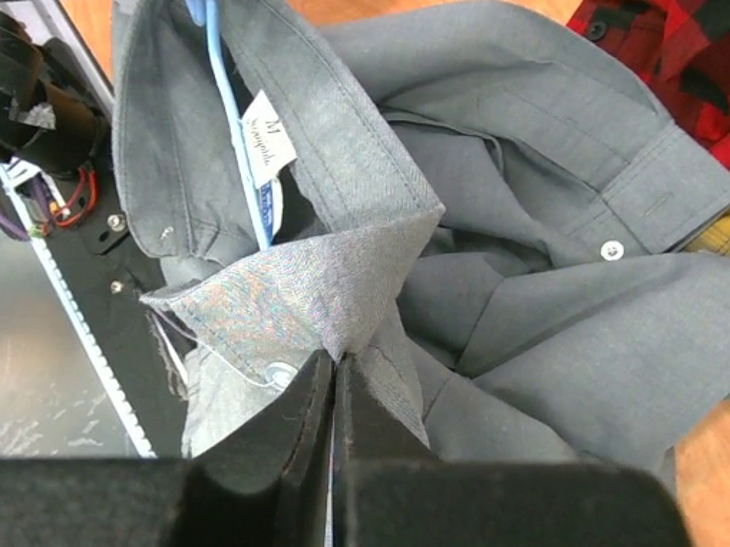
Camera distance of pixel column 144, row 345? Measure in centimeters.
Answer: Estimated at 42.4 centimeters.
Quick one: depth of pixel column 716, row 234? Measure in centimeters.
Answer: Looks like 30.1 centimeters.
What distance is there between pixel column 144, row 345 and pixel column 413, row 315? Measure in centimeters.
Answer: Straight line: 22.8 centimeters.
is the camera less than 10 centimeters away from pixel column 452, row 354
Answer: no
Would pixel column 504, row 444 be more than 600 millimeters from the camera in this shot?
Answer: no
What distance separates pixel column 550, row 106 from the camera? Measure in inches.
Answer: Somewhere near 13.4 inches.
